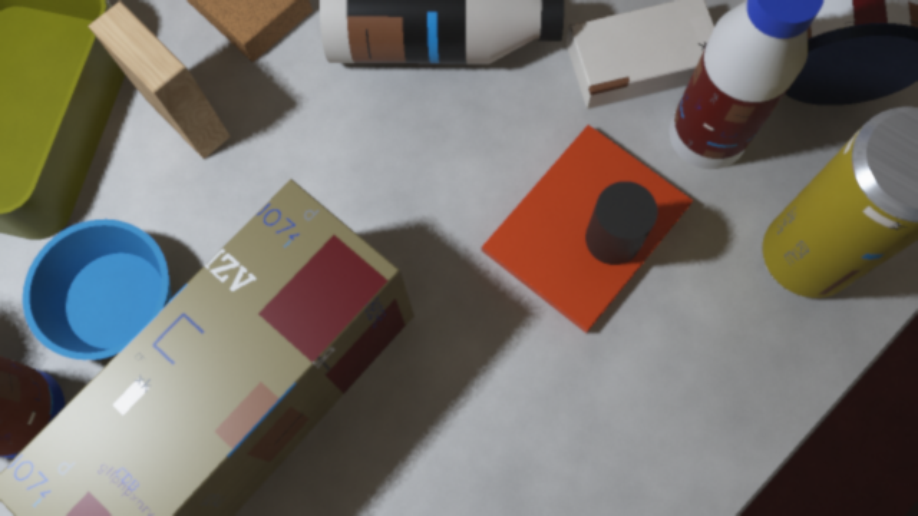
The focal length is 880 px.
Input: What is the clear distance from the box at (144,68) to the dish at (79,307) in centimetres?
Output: 6
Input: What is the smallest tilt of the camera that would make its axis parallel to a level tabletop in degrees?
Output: 73
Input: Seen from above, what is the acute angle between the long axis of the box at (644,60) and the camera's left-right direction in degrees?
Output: 14
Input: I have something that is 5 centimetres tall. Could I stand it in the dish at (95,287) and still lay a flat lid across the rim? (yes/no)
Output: No
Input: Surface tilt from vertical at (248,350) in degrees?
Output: 90
